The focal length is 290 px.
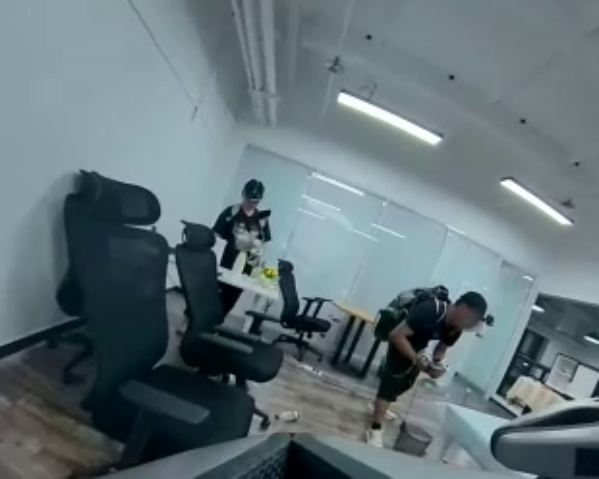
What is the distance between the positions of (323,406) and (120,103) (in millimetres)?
2637

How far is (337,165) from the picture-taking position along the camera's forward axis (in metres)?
4.03

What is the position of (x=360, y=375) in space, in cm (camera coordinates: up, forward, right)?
(-162.7, 324.8, 75.5)

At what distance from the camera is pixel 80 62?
1.18 metres

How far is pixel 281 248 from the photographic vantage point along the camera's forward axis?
391.9 cm

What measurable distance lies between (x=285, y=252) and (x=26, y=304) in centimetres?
300.2

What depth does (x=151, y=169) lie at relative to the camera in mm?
2258

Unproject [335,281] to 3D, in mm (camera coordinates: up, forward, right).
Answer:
(-559, 3941, 490)

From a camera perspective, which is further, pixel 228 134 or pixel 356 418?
pixel 228 134

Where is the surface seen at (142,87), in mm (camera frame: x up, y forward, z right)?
(1066, 1786, -1042)

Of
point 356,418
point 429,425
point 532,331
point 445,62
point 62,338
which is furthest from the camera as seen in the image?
point 532,331

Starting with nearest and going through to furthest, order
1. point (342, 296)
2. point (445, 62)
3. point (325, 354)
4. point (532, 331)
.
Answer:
1. point (445, 62)
2. point (325, 354)
3. point (342, 296)
4. point (532, 331)

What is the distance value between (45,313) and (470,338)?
5.37 metres

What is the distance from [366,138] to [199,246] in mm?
3190

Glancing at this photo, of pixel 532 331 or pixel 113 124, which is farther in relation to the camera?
pixel 532 331

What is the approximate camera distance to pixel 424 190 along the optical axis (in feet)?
13.40

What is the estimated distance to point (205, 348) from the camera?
1.28 metres

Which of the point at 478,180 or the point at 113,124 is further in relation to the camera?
the point at 478,180

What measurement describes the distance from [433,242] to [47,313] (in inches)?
173.36

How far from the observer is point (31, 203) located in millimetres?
1163

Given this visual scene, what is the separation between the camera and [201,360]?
4.225 ft

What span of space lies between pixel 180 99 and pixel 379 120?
9.089 feet

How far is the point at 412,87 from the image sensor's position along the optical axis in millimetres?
3251
